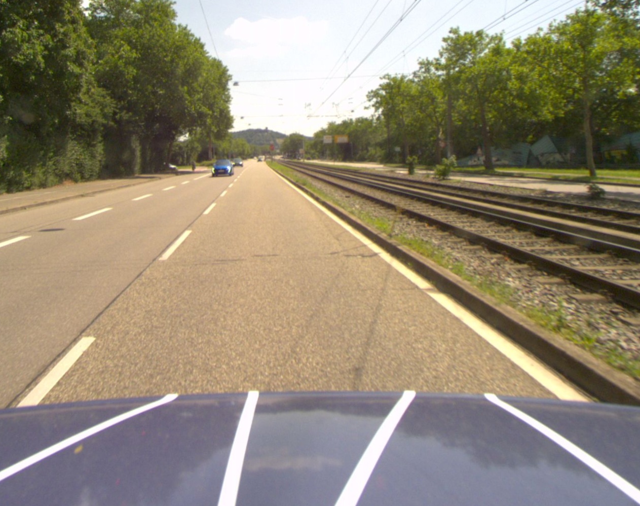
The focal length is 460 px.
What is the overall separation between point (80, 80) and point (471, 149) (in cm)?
6216

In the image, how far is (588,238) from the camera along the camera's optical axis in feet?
29.6

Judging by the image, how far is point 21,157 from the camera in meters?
20.7

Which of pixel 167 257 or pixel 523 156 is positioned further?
pixel 523 156

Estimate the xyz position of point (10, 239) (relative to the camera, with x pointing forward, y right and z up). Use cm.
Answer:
(992, -720, 25)

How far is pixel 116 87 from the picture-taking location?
34159mm

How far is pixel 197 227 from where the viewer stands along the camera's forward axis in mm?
10948

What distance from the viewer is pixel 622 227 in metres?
11.0

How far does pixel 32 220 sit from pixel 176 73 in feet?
90.9

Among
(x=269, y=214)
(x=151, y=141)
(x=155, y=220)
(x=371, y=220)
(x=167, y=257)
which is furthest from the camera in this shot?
(x=151, y=141)

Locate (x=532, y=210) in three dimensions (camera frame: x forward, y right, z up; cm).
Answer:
(1408, 587, 130)

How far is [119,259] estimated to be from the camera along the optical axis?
25.2 ft

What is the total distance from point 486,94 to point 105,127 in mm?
29286

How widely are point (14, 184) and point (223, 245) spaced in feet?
56.6

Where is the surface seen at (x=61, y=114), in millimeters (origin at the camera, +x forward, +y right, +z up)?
(23574, -14801, 7652)

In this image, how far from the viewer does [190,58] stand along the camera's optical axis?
123 ft

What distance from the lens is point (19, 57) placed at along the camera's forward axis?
18.0 metres

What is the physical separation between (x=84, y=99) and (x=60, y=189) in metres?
5.92

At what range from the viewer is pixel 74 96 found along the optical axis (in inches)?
958

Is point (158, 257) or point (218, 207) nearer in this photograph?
point (158, 257)

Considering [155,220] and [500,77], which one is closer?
[155,220]

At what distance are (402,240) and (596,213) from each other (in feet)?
21.0

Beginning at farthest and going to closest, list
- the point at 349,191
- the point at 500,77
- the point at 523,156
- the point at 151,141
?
the point at 523,156, the point at 151,141, the point at 500,77, the point at 349,191
